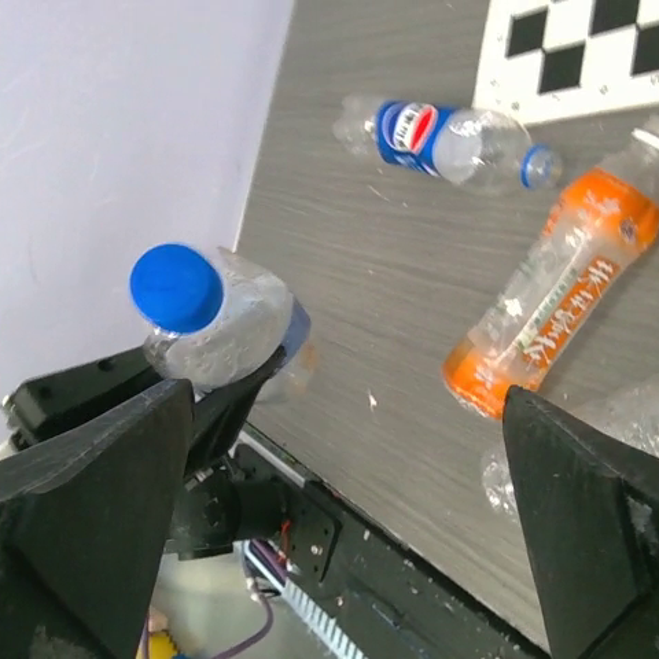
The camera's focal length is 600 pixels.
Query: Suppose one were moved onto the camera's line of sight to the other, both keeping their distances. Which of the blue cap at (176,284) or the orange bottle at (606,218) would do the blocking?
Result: The blue cap
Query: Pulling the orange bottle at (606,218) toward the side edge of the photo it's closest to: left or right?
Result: Right
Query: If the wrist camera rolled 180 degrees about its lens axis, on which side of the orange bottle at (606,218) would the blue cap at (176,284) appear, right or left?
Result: Right
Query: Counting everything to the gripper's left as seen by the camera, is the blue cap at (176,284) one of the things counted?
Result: Yes
